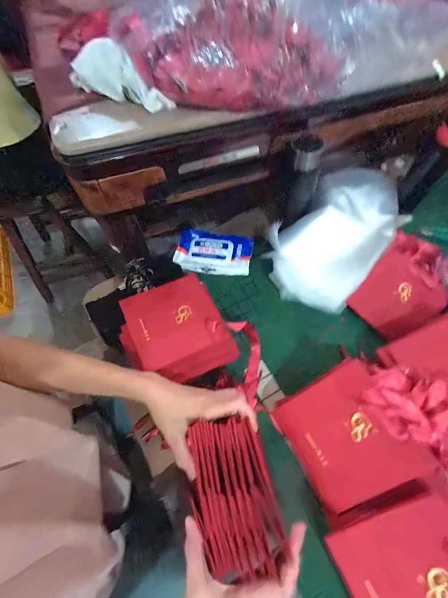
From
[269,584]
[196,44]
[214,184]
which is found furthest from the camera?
[214,184]

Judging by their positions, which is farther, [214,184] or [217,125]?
[214,184]

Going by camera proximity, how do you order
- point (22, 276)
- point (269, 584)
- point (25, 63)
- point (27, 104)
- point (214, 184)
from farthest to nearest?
point (22, 276), point (27, 104), point (25, 63), point (214, 184), point (269, 584)

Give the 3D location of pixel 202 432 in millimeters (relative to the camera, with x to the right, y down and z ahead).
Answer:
(-26, 160, 323)

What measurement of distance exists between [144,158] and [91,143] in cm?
7.0

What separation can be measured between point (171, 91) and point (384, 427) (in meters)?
0.53

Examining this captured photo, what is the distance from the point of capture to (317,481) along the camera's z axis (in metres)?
0.36

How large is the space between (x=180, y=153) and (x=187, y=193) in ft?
0.28

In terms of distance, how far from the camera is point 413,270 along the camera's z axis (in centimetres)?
50.6

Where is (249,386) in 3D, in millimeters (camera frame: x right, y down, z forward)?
(43, 149, 461)

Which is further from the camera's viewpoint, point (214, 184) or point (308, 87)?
point (214, 184)

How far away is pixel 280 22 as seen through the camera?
359 millimetres

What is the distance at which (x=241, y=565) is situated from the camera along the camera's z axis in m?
0.26

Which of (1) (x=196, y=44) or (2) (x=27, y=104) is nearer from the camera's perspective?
(1) (x=196, y=44)

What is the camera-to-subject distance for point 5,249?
100.0cm

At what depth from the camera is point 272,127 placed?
428 millimetres

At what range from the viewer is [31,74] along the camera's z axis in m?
0.72

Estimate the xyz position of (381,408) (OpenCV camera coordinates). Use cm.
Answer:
(19.6, 13.6, 33.5)

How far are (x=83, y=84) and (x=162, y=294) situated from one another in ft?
1.12

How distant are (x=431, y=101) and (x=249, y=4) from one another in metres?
0.41

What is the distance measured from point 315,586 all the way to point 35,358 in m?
0.48

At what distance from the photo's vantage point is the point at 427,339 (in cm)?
42.4

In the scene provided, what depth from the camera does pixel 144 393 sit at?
0.35 metres
